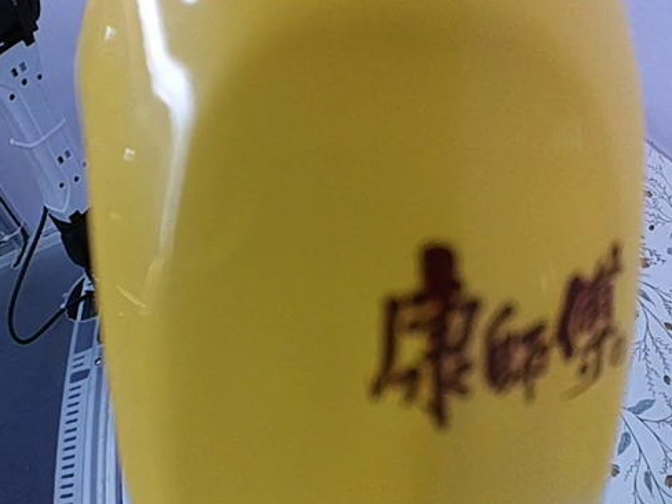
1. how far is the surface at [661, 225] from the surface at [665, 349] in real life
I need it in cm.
17.9 cm.
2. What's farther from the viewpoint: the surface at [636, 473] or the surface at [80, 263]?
The surface at [80, 263].
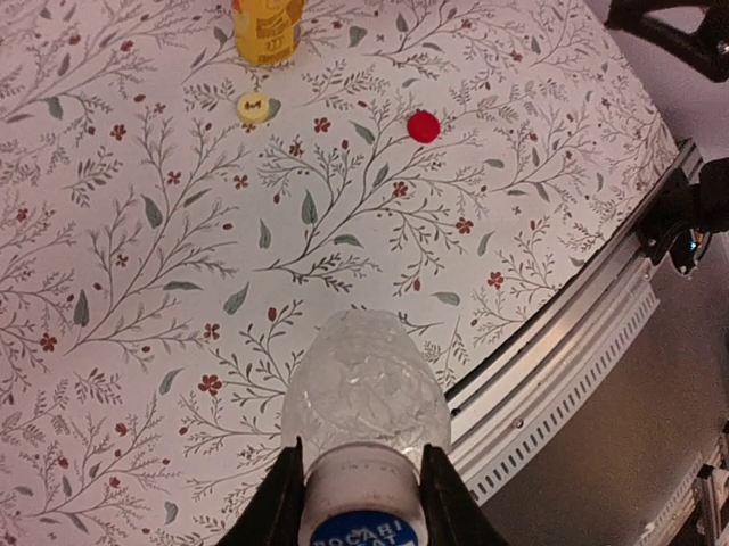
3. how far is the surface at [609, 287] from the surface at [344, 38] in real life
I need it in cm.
42.4 cm.
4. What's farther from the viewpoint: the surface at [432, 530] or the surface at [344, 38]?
The surface at [344, 38].
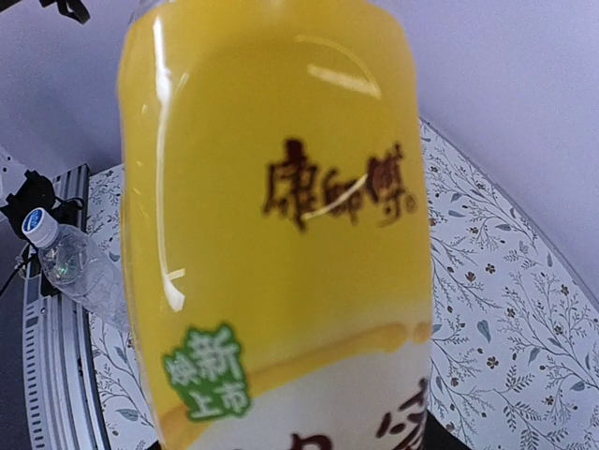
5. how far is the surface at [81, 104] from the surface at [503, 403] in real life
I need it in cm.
84.5 cm.
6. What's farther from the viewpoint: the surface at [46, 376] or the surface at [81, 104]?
The surface at [81, 104].
